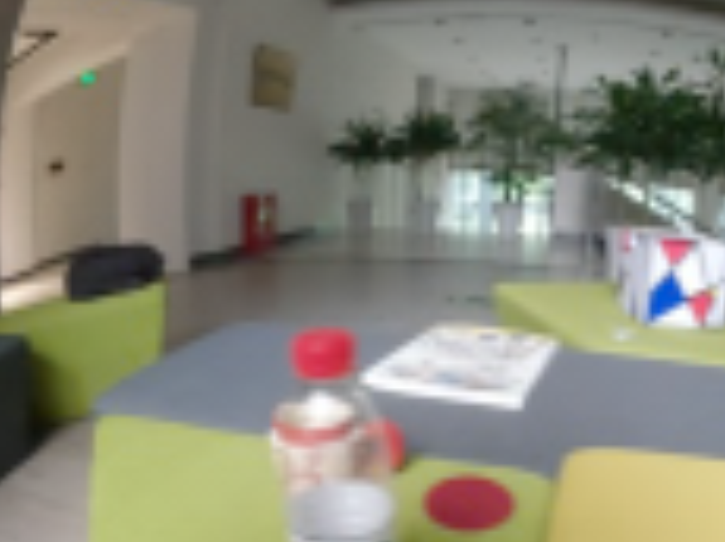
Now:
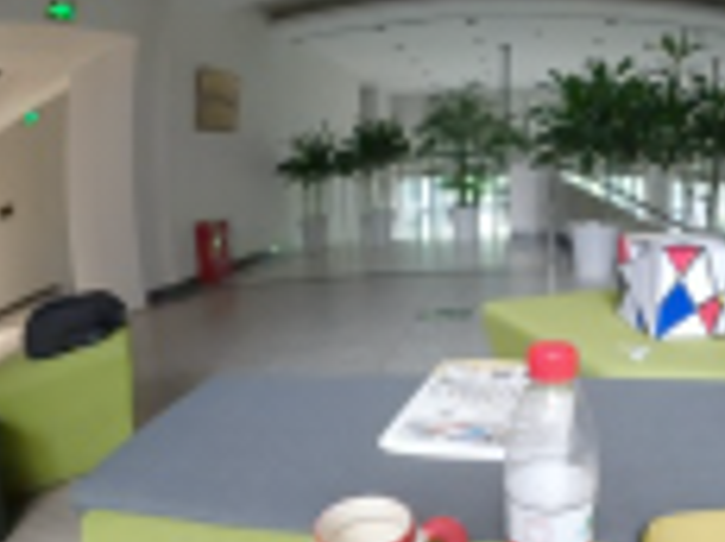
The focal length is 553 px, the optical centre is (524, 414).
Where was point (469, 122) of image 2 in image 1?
[520, 120]
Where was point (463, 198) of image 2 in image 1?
[509, 194]
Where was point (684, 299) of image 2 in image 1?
[674, 289]
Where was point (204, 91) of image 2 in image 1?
[261, 68]
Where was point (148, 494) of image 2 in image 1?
[159, 403]
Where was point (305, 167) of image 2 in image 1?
[356, 150]
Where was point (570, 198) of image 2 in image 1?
[613, 203]
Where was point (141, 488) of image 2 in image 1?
[155, 399]
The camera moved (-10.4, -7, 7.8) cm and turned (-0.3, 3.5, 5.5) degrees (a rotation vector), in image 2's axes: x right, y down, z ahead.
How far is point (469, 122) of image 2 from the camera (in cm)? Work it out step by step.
Same point in image 1: (520, 120)
Lens distortion: too large to triangulate
Depth by eye ~ 559.1 cm
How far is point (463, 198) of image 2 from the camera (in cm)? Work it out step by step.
Same point in image 1: (509, 194)
Lens distortion: too large to triangulate
Depth by eye ~ 588.0 cm
